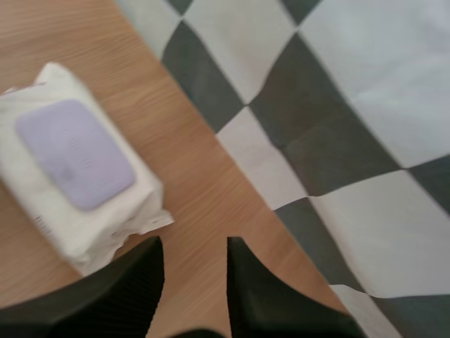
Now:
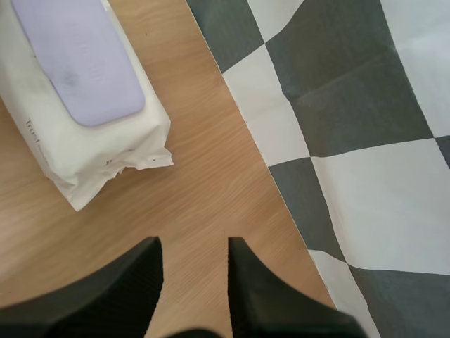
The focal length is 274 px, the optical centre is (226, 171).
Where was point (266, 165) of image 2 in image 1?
[271, 210]
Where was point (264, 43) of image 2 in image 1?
[244, 105]
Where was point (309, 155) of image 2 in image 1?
[306, 196]
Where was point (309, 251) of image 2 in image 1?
[330, 286]
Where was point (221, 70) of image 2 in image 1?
[214, 132]
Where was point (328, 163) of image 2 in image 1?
[325, 201]
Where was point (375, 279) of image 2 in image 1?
[399, 307]
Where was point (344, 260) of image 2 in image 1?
[365, 292]
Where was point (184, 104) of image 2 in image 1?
[186, 169]
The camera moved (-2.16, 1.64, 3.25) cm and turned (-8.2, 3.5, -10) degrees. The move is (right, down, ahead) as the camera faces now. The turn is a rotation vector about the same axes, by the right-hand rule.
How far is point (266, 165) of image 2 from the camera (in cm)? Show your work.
Same point in image 1: (271, 210)
Lens distortion: small
Corrected for the turn = (271, 210) rotated by (8.2, -3.5, 10) degrees = (250, 176)
Parallax in x = 250 - 266 = -16 px
Pixels from centre = 250 - 226 = 24 px
Depth = (focal length * move right - pixels from centre * move ahead) / parallax = (274 * (-2.16) - 24 * 3.25) / (-16) = (-591.84 - 78) / (-16) = -669.84 / (-16) = 41.9 cm
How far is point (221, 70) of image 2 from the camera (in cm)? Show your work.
Same point in image 1: (214, 132)
Lens distortion: small
Corrected for the turn = (214, 132) rotated by (8.2, -3.5, 10) degrees = (207, 88)
Parallax in y = 88 - 70 = 18 px
Pixels from centre = 88 - 171 = -83 px
Depth = (focal length * move down - pixels from centre * move ahead) / parallax = (274 * 1.64 - (-83) * 3.25) / 18 = (449.36 - (-269.75)) / 18 = 719.11 / 18 = 40.0 cm
